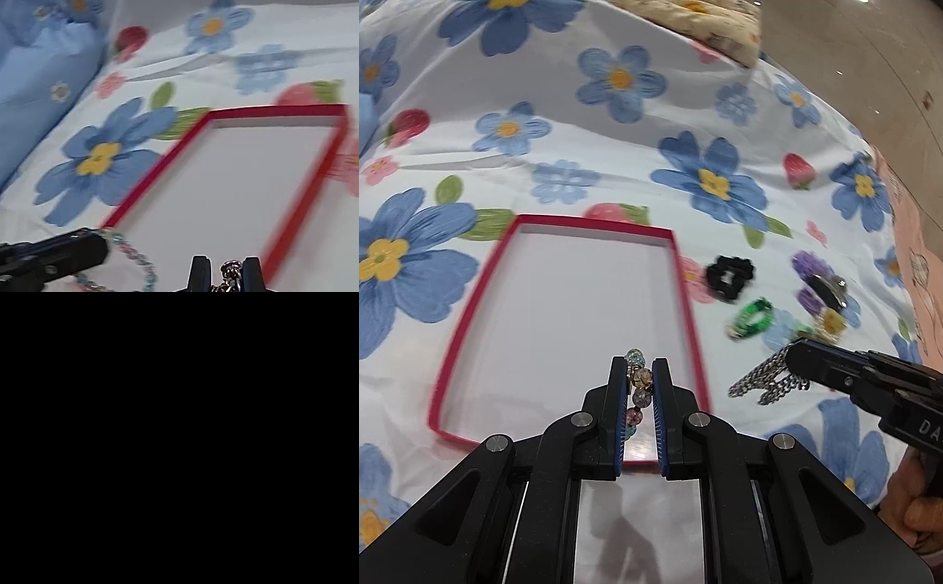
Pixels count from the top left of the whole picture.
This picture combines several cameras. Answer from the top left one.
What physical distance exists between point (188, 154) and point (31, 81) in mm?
486

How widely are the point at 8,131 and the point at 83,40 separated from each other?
29.0cm

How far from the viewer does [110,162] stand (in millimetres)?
514

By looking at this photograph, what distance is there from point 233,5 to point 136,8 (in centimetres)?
24.0

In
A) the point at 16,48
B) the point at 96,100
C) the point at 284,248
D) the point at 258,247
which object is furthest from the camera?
the point at 16,48

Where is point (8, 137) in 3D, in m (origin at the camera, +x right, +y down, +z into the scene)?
(-0.387, -0.029, 0.663)

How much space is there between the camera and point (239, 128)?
0.432 metres

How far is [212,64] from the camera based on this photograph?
1.846 ft

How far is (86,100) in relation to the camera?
2.351 ft

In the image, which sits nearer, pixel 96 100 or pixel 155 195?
pixel 155 195

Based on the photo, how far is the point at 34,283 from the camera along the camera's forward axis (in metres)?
0.133

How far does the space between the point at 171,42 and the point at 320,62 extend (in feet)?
1.102

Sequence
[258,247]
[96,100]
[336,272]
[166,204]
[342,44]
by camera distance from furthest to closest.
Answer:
[96,100]
[342,44]
[166,204]
[258,247]
[336,272]

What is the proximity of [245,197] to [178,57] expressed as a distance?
386mm

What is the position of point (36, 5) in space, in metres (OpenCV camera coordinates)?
(-0.429, -0.418, 0.830)

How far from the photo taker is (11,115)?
26.62 inches

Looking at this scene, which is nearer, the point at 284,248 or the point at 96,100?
the point at 284,248

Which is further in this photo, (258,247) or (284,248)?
(258,247)

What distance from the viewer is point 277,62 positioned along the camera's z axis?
480 mm

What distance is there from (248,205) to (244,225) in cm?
2.7

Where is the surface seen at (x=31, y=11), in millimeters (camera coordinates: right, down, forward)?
(-440, -399, 826)

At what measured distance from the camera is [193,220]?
0.335 meters

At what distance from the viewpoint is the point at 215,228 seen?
0.310 meters
